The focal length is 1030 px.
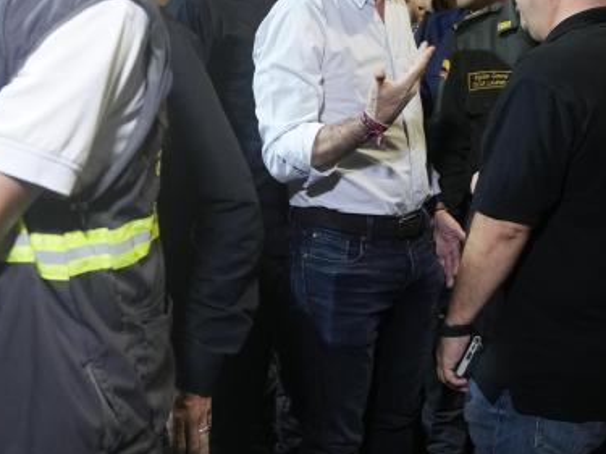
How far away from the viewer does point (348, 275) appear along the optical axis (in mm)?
3303

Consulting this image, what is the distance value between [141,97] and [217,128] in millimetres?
486

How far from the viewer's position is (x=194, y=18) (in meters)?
3.80

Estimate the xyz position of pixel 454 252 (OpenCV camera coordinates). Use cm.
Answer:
(56, 10, 380)

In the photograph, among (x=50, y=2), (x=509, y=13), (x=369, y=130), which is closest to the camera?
(x=50, y=2)

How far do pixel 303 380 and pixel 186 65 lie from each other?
1.49m

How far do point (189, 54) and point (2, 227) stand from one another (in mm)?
785

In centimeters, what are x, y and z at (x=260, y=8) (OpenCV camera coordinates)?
(-16, -81, 385)

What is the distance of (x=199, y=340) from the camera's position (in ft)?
7.49

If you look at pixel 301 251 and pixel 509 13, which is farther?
pixel 509 13

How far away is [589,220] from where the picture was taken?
101 inches

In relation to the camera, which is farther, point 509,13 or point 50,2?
point 509,13

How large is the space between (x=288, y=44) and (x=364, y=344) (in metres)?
0.99

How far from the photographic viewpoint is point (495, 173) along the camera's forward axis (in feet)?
8.28

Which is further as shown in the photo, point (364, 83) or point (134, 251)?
point (364, 83)

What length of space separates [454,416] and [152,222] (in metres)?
3.01

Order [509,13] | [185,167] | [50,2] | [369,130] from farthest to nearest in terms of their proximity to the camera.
[509,13], [369,130], [185,167], [50,2]

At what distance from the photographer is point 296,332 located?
3410 mm

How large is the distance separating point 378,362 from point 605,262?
115cm

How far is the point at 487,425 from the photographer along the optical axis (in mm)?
2755

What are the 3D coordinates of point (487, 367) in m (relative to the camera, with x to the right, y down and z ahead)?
(0.49, 0.37, 2.73)

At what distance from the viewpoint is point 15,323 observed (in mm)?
1735

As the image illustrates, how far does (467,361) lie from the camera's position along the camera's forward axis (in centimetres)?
282
